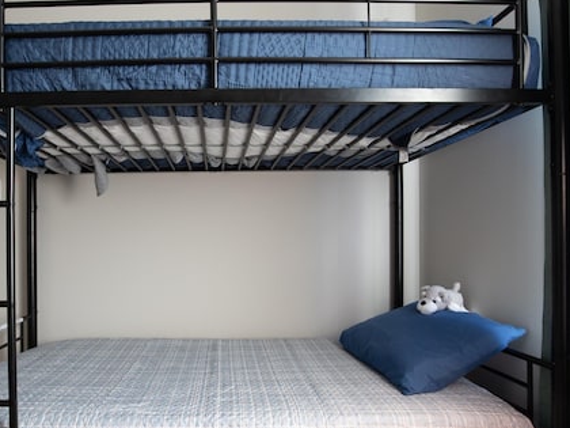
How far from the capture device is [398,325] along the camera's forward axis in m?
1.98

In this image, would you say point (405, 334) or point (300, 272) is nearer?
point (405, 334)

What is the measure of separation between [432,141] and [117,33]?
5.10 feet

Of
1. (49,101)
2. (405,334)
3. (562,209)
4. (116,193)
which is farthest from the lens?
(116,193)

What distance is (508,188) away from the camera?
206 cm

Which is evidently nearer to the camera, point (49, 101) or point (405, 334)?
point (49, 101)

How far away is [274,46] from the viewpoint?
1.38 metres

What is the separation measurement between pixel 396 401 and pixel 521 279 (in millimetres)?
835

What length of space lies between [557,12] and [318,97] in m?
0.84

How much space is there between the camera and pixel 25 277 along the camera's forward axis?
241 centimetres

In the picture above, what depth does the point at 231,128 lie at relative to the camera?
170 centimetres

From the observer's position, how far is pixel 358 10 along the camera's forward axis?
2.82m

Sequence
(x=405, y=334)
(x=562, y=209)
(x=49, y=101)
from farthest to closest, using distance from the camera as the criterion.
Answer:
1. (x=405, y=334)
2. (x=562, y=209)
3. (x=49, y=101)

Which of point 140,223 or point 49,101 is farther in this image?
point 140,223

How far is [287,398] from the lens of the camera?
1513 millimetres

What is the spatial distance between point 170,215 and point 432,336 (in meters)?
1.61

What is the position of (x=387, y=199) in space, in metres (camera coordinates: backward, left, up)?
(-2.80, -0.63, 0.09)

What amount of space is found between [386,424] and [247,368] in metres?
0.69

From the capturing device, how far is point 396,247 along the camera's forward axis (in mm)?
2673

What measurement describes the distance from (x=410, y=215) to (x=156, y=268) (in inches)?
64.9

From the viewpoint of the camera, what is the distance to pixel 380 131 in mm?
1894

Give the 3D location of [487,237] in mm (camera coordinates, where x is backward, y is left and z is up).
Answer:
(-2188, -959, -118)

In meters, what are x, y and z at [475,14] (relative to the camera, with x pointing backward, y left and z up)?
(-2.40, -0.96, 1.02)
